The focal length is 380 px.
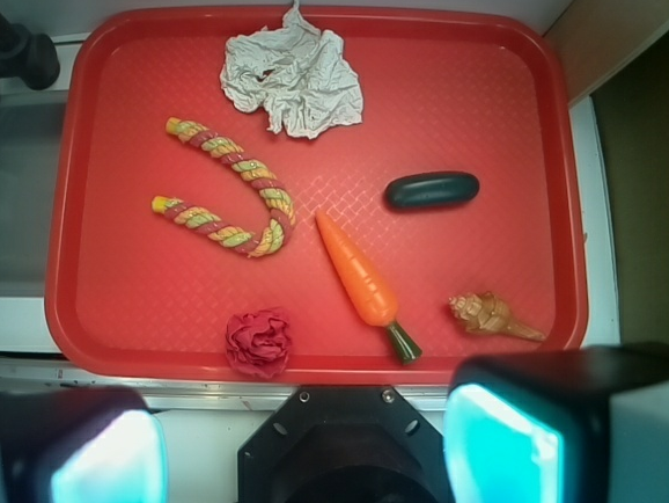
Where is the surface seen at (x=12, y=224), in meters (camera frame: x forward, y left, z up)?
(0.279, 0.260, 0.023)

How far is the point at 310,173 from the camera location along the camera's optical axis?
0.301m

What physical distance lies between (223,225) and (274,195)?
45mm

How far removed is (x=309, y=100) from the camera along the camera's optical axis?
297 millimetres

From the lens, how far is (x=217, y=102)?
301mm

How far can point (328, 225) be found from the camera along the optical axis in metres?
0.289

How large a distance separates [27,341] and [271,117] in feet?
0.852

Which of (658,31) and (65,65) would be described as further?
(65,65)

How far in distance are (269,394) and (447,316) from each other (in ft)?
0.480

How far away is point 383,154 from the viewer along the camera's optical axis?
309 mm

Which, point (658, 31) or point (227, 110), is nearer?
point (658, 31)

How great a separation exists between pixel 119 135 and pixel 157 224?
0.081 meters

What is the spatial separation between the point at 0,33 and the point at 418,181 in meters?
0.339

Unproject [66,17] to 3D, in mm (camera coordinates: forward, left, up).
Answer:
(295, 229, 202)

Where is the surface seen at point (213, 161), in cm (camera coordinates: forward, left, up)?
(29.5, 9.5, 7.1)

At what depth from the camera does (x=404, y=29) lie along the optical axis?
0.319m

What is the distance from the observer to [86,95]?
287 mm

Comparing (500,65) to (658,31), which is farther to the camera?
(500,65)

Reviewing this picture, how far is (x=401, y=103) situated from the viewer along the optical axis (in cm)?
31.6

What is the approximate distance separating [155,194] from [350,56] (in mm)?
194

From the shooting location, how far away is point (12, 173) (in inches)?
11.17
